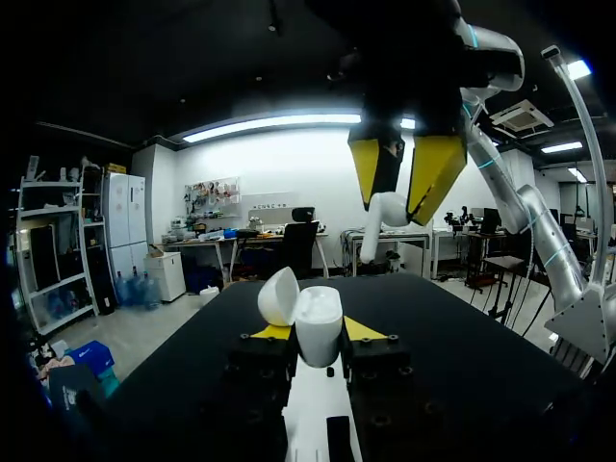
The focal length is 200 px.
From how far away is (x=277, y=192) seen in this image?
10.145ft

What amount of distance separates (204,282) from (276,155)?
2255 millimetres

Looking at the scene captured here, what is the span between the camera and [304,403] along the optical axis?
186mm

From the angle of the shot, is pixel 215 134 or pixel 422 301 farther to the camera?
pixel 215 134

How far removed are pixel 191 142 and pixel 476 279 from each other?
538.0 cm

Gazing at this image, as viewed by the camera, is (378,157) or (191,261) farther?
(191,261)

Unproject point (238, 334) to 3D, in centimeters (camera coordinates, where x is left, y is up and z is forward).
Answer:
(17.0, -18.6, 35.6)

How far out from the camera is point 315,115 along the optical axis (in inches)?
97.36

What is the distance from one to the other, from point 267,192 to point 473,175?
12.933ft

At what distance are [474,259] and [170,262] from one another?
14.792 feet

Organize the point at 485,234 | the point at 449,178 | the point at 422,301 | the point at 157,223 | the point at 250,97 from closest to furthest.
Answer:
the point at 449,178 < the point at 422,301 < the point at 485,234 < the point at 250,97 < the point at 157,223

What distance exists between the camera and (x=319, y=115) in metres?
2.476

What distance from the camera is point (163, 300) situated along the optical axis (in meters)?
2.013

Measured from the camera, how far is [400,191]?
10.225 ft

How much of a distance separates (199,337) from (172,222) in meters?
3.522

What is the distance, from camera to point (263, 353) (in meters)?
0.068

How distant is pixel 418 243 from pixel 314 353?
268.6 centimetres

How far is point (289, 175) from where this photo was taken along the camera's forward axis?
121.24 inches

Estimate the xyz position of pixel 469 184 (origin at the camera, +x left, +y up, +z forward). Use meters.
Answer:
(-2.878, 1.138, 3.096)

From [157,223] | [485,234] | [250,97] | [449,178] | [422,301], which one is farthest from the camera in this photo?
[157,223]

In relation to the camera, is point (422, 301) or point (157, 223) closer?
point (422, 301)

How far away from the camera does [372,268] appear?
9.570 ft

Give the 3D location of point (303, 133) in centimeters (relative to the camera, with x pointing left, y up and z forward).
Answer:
(30.9, 182.2, 303.8)
